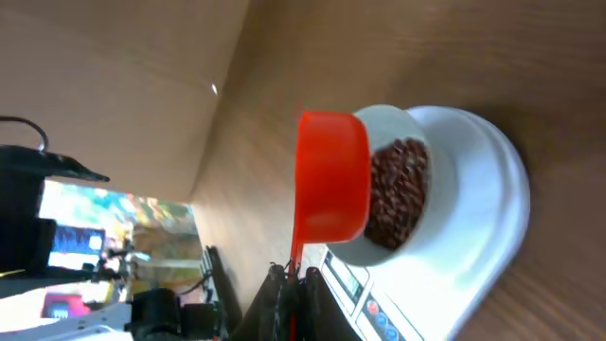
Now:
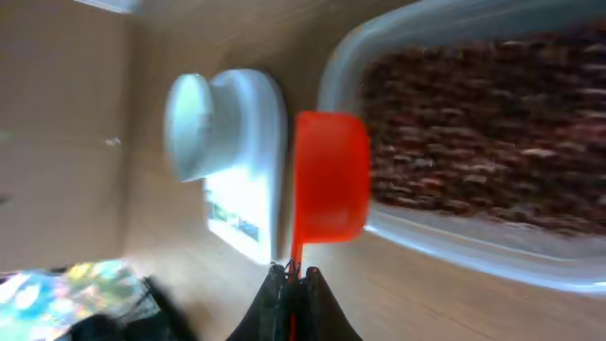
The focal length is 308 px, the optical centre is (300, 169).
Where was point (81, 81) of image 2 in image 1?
[199, 15]
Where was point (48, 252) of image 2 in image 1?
[128, 178]
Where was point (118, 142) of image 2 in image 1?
[216, 89]
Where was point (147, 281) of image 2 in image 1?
[211, 252]
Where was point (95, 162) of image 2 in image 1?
[190, 103]
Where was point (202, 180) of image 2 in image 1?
hidden
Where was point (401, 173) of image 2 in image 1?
out of view
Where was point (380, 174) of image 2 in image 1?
out of view
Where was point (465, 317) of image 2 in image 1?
out of view
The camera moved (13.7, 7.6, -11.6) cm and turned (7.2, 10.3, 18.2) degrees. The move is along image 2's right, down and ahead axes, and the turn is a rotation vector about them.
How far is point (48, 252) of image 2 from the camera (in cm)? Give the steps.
Match in image 1: (128, 178)
Lens distortion: small
Corrected for the turn = (128, 178) rotated by (-7.2, -10.3, -18.2) degrees = (62, 292)
Parallax in y = 292 - 252 = 40 px
Pixels from centre = 292 - 169 = 123 px
Depth = (focal length * move down - pixels from centre * move ahead) / parallax = (308 * 7.6 - 123 * (-11.6)) / 40 = (2340.8 - (-1426.8)) / 40 = 3767.6 / 40 = 94.2 cm
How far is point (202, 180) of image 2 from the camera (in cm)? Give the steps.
Match in image 1: hidden, so can't triangulate
Depth by eye ~ 52.9 cm
